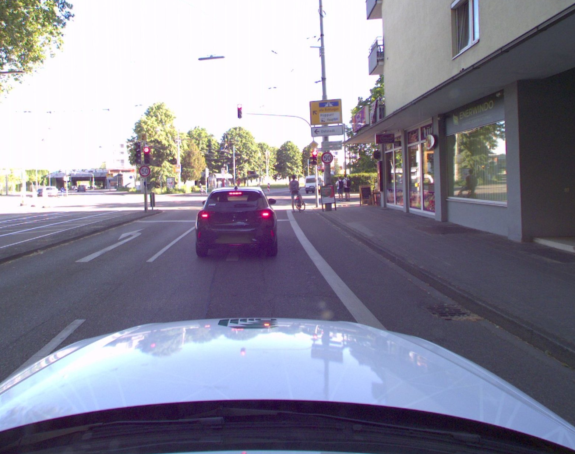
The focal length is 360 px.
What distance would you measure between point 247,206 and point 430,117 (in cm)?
738

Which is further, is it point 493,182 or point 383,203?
point 383,203

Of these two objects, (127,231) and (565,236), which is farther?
(127,231)

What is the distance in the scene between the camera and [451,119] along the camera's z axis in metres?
10.4

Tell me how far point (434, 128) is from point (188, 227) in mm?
8394

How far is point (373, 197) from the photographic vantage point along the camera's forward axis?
20.1m

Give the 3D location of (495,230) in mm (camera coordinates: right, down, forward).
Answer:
(4679, 12, 8944)

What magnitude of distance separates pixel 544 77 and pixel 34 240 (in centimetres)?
1248

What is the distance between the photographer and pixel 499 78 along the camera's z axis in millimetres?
7227

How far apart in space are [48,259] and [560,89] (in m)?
10.7

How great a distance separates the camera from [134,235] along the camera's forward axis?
10.2 m

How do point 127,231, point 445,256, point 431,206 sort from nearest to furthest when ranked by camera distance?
point 445,256, point 127,231, point 431,206

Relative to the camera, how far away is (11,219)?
15.7m

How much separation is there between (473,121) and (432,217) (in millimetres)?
3706

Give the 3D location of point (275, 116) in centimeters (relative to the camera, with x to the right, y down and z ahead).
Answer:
(-77, -641, 2026)

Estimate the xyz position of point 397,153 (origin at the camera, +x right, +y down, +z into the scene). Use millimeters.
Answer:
(4533, -3123, 15610)

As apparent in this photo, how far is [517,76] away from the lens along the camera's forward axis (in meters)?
7.13

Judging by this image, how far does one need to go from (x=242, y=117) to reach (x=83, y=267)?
15.6 meters

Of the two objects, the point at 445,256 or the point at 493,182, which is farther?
the point at 493,182

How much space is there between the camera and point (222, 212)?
7087 mm

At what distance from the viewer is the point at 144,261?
6841 millimetres

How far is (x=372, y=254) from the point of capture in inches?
305

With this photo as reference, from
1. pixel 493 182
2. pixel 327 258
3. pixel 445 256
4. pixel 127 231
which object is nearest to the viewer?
pixel 445 256
